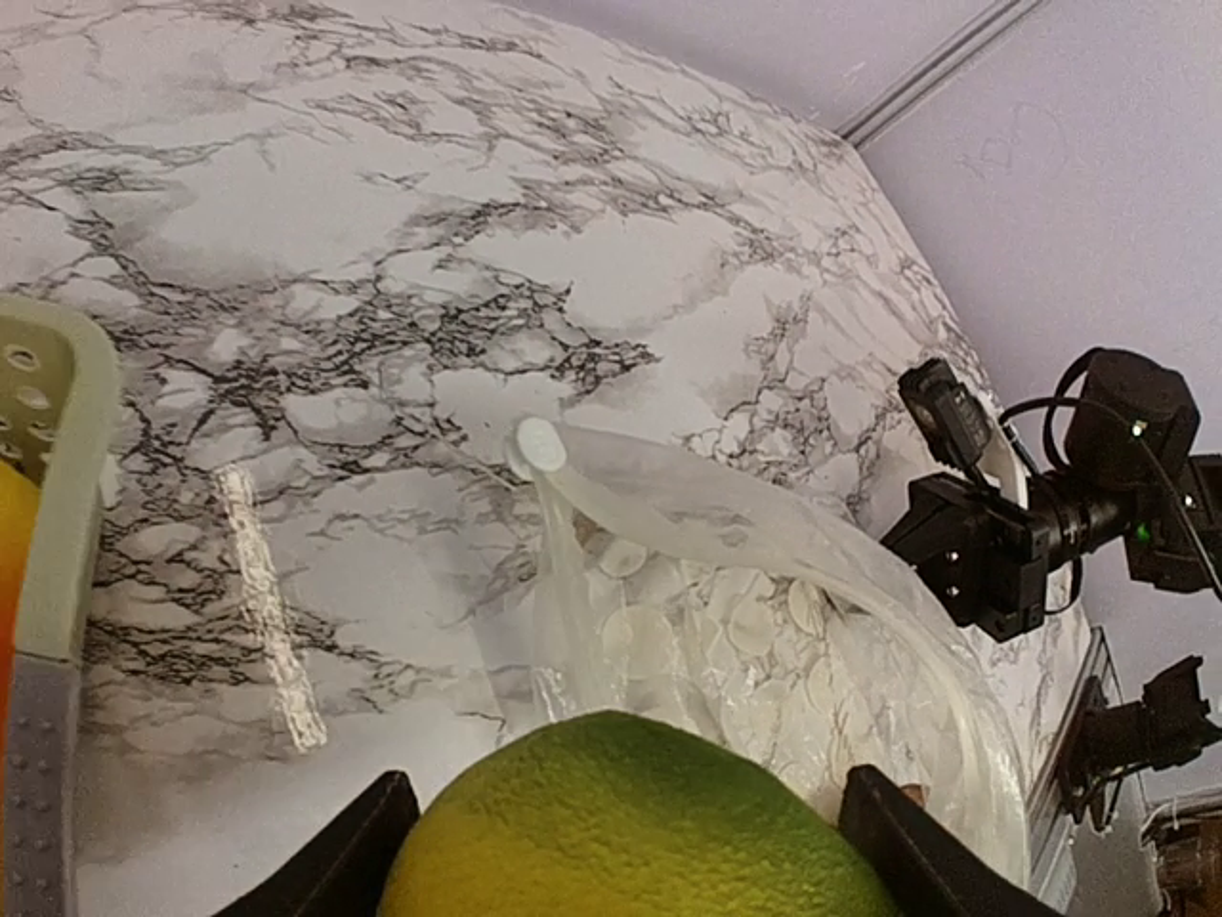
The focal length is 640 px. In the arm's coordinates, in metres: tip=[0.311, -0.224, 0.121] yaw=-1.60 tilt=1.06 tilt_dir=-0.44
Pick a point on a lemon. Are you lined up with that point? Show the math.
Lemon: pixel (608, 812)
Where the gripper would land, going straight down: (629, 806)
Gap right in the picture ≈ -0.019 m
Gap up in the picture ≈ -0.001 m
Picture right, in the arm's axes = (cos(yaw), sin(yaw)) = (cos(-1.60), sin(-1.60)) = (-0.029, -1.000)
Picture up, in the arm's axes = (-sin(yaw), cos(yaw)) = (1.000, -0.029)
Move = gap right × picture right + gap up × picture up = -0.019 × (-0.029, -1.000) + (-0.001) × (1.000, -0.029) = (0.000, 0.019) m
Target = tip + move = (0.311, -0.224) + (0.000, 0.019) = (0.311, -0.205) m
Distance to move = √(0.000² + 0.019²) = 0.019 m
Lined up (within 0.02 m)? 0.019 < 0.02, so yes
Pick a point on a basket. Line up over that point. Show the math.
Basket: pixel (83, 409)
Where the gripper would land, going straight down: (629, 806)
Gap right in the picture ≈ -0.101 m
Gap up in the picture ≈ 0.054 m
Picture right, in the arm's axes = (cos(yaw), sin(yaw)) = (cos(-1.60), sin(-1.60)) = (-0.029, -1.000)
Picture up, in the arm's axes = (-sin(yaw), cos(yaw)) = (1.000, -0.029)
Move = gap right × picture right + gap up × picture up = -0.101 × (-0.029, -1.000) + 0.054 × (1.000, -0.029) = (0.057, 0.099) m
Target = tip + move = (0.311, -0.224) + (0.057, 0.099) = (0.368, -0.125) m
Distance to move = √(0.057² + 0.099²) = 0.114 m
Lined up before the move (within 0.02 m)? 0.114 ≥ 0.02, so no
